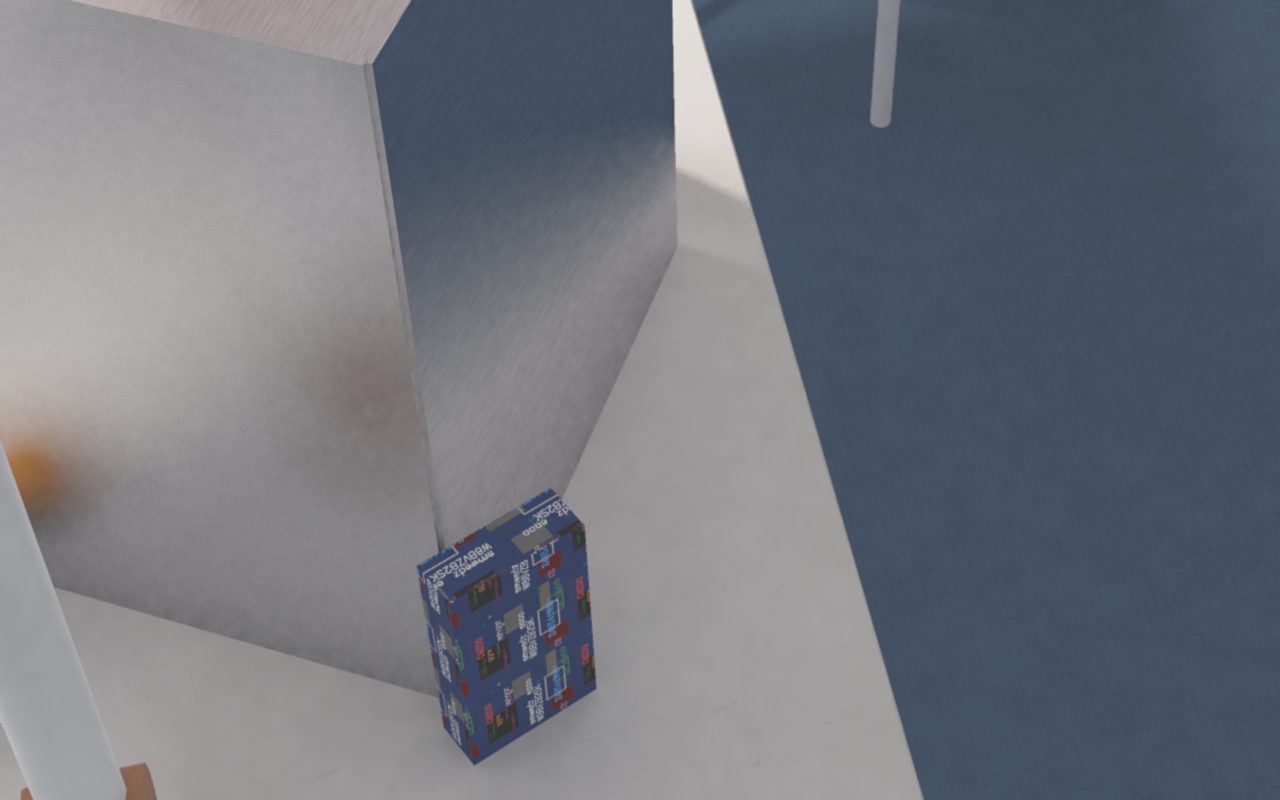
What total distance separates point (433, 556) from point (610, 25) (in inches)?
14.28

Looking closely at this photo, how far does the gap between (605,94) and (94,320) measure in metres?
0.37

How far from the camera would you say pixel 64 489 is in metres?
1.53

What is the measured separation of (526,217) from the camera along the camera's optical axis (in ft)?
4.68

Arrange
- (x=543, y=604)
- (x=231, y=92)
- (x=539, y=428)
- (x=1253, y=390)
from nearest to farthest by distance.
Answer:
1. (x=231, y=92)
2. (x=543, y=604)
3. (x=539, y=428)
4. (x=1253, y=390)

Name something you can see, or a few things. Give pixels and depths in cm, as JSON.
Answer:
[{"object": "box", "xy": [510, 624], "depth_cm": 144.9}]

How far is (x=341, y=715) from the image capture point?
1562 millimetres

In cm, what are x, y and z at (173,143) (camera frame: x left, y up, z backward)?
(24.3, 13.4, -121.9)

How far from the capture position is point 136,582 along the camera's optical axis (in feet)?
5.22

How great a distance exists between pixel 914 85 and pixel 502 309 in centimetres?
198.1

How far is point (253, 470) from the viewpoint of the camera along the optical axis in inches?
56.40

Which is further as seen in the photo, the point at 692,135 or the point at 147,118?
the point at 692,135

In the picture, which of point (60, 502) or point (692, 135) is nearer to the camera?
point (60, 502)

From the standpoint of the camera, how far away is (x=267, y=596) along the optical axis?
1.54 meters

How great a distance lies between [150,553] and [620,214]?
0.40 m

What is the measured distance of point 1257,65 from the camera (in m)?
3.32

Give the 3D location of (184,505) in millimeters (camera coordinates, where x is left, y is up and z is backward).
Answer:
(291, -67, -1492)

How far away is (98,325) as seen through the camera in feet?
4.50
